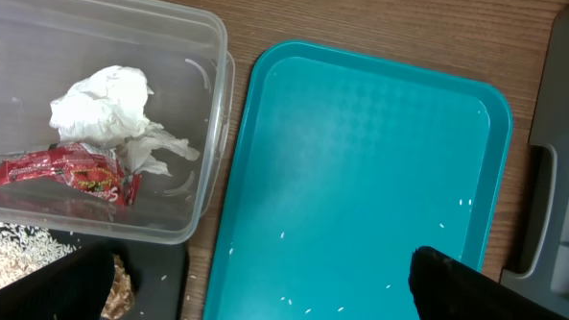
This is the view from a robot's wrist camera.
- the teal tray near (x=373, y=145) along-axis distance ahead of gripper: 25.2 cm
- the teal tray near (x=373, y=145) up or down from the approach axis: down
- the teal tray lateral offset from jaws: 12.8 cm to the right
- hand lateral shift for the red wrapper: 16.6 cm to the left
